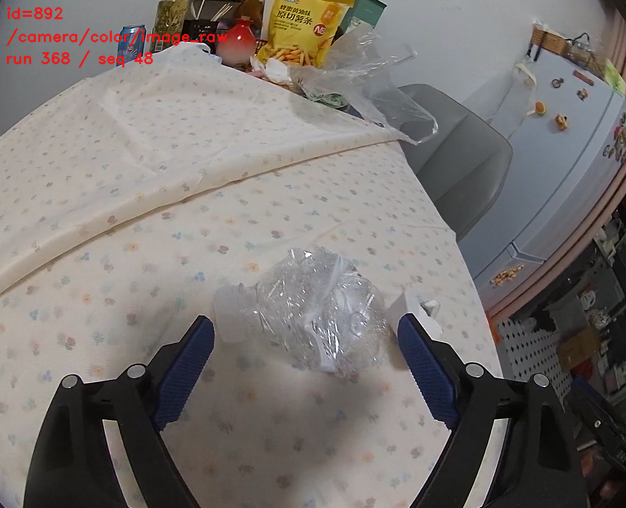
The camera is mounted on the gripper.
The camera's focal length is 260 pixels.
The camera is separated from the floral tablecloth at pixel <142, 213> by 16.4 cm.
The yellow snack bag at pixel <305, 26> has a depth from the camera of 48.4 cm.
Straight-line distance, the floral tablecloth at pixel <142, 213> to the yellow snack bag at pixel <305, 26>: 65.0 cm.
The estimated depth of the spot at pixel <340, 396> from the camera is 14.2 cm.
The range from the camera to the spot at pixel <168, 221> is 17.5 cm.
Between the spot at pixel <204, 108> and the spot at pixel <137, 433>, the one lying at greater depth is the spot at pixel <204, 108>.
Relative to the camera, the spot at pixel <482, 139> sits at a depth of 55.6 cm.
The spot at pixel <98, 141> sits 19.8 cm from the camera.
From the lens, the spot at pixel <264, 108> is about 36.7 cm away.
